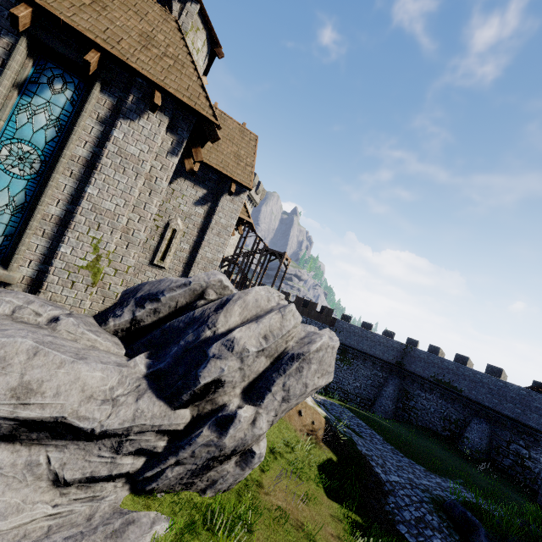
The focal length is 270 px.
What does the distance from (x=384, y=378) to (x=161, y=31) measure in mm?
34161

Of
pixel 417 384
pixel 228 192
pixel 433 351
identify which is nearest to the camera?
pixel 228 192

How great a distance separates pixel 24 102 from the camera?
5.95 meters

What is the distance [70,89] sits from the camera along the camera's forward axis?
6297 millimetres

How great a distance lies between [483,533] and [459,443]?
16252 mm

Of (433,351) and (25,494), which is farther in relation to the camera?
(433,351)

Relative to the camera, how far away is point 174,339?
6.50m

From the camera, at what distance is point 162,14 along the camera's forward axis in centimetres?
802

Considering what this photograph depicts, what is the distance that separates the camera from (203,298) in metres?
7.23

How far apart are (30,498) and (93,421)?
1.58 metres

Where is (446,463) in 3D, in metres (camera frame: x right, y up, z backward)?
(11.61, -12.73, -17.91)

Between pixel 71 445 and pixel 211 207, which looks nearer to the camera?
pixel 71 445

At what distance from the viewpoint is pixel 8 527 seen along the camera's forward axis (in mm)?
4168

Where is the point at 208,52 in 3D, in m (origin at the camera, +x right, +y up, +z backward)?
(-2.85, 10.03, -12.42)

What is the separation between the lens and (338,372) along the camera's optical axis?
106ft

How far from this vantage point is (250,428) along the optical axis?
20.7 ft

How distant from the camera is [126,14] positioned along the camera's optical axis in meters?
6.99

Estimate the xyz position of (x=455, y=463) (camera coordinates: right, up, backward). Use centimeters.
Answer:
(1272, -1331, -1872)

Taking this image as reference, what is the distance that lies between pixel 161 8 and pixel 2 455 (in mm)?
11497

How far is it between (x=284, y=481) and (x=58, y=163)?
37.4 feet

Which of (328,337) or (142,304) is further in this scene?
(328,337)

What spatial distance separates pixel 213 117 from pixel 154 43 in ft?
7.89

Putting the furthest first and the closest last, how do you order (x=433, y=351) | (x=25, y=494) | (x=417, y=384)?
(x=433, y=351), (x=417, y=384), (x=25, y=494)
